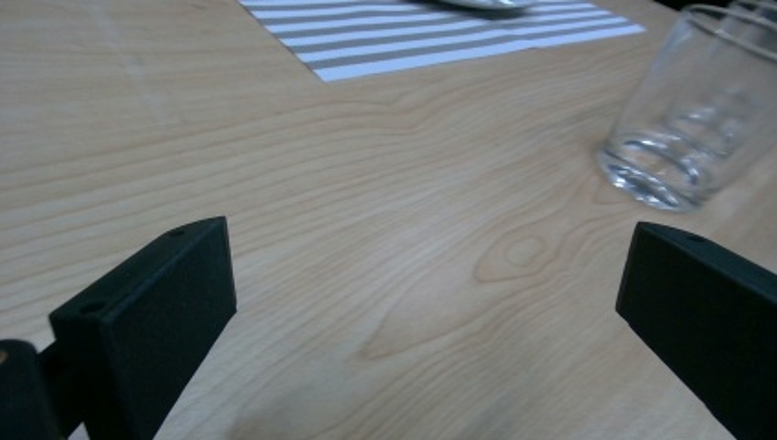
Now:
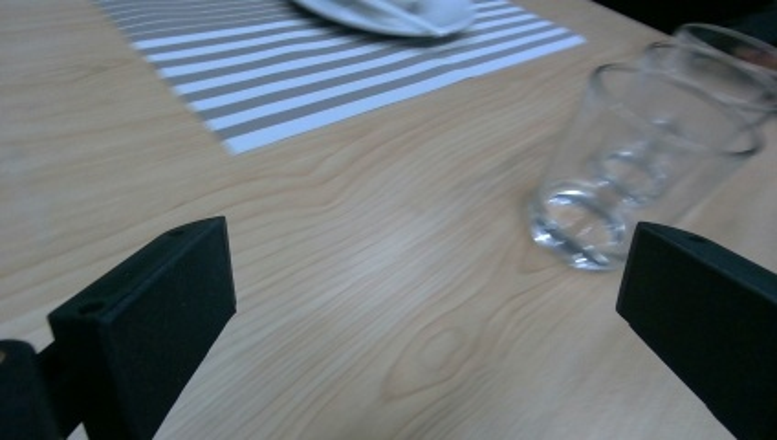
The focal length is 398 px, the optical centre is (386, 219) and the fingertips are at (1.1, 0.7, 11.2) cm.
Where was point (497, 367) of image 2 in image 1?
[578, 272]
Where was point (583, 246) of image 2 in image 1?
[655, 188]
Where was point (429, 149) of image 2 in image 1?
[501, 98]
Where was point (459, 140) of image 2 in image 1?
[528, 94]
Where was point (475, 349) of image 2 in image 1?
[557, 255]
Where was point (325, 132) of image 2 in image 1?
[405, 75]
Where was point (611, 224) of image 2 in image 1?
[684, 170]
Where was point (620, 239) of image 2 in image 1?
[694, 182]
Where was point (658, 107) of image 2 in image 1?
[728, 80]
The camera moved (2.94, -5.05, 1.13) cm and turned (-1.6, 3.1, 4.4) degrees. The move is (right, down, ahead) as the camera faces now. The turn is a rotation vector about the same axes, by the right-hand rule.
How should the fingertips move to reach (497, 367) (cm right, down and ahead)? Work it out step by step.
Same point in image 1: (578, 272)
Lens distortion: small
Corrected for the turn = (578, 272) rotated by (1.6, -3.1, -4.4) degrees = (555, 246)
Parallax in y = 246 − 367 = -121 px
Pixels from centre = 246 − 219 = 27 px
Depth = (focal length × move down − pixels from centre × move ahead) ÷ parallax = (398 × (-5.05) − 27 × 1.13) ÷ (-121) = (-2009.9 − 30.51) ÷ (-121) = -2040.41 ÷ (-121) = 16.9 cm
Right of the camera = (x − centre x) × depth ÷ focal length = (497 − 386) × 16.9 ÷ 398 = 4.7 cm
Down from the camera = (y − centre y) × depth ÷ focal length = (367 − 219) × 16.9 ÷ 398 = 6.3 cm
Offset = (right, down, depth) − fingertips = (4.7, 6.3, 16.9) − (1.1, 0.7, 11.2) = (3.6, 5.6, 5.7) cm
Between the fingers? no
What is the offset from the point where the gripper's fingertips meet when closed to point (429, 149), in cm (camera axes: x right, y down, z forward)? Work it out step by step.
Same point in image 1: (501, 98)
Lens distortion: small
Corrected for the turn = (501, 98) rotated by (1.6, -3.1, -4.4) degrees = (469, 80)
Parallax in y = 80 − 149 = -69 px
Pixels from centre = 80 − 219 = -139 px
Depth = (focal length × move down − pixels from centre × move ahead) ÷ parallax = (398 × (-5.05) − (-139) × 1.13) ÷ (-69) = (-2009.9 − (-157.07)) ÷ (-69) = -1852.83 ÷ (-69) = 26.9 cm
Right of the camera = (x − centre x) × depth ÷ focal length = (429 − 386) × 26.9 ÷ 398 = 2.9 cm
Down from the camera = (y − centre y) × depth ÷ focal length = (149 − 219) × 26.9 ÷ 398 = -4.7 cm
Offset = (right, down, depth) − fingertips = (2.9, -4.7, 26.9) − (1.1, 0.7, 11.2) = (1.8, -5.4, 15.7) cm
Between the fingers? no
